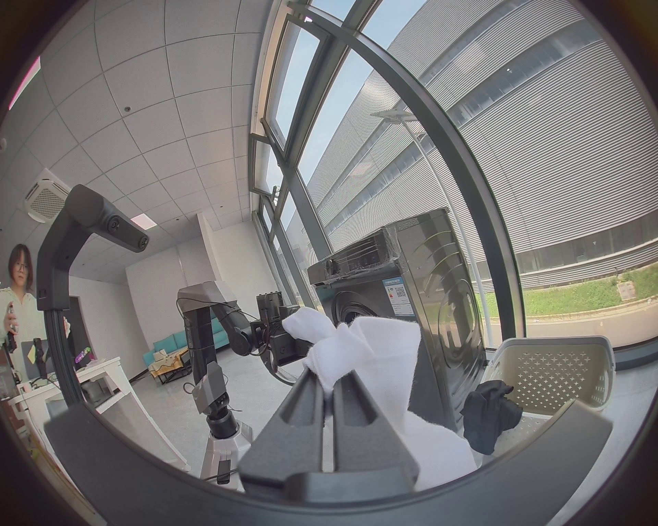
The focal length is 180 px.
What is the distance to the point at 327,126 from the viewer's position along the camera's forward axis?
1.24 meters

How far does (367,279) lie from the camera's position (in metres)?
0.53

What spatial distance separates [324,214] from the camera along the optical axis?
178.0 centimetres

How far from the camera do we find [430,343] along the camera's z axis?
41.2 centimetres

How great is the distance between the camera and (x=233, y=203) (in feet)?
12.06

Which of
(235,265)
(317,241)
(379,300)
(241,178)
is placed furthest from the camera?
(235,265)

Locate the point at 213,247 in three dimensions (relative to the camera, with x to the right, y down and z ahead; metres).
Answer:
(-2.638, -0.327, 3.686)

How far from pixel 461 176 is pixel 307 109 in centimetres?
140.0

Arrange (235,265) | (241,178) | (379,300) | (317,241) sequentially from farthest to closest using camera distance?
(235,265) > (241,178) > (317,241) > (379,300)

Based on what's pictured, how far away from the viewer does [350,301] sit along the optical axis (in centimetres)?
66.1

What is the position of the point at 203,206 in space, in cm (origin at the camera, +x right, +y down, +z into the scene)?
(-264.0, -118.3, 321.6)

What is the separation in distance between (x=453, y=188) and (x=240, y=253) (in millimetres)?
4639

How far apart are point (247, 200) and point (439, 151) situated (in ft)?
13.75

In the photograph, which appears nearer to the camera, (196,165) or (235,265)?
(196,165)

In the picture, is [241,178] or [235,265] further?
[235,265]

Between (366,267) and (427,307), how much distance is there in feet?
0.66

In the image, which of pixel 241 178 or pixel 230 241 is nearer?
pixel 241 178

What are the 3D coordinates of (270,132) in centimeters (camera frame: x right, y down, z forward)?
(-73.2, -168.1, 192.3)

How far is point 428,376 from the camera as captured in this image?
422 mm

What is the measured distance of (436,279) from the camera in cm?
46.9

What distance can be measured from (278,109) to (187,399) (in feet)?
13.27

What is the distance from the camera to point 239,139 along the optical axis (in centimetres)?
214.5

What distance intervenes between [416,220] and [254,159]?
2.95 meters
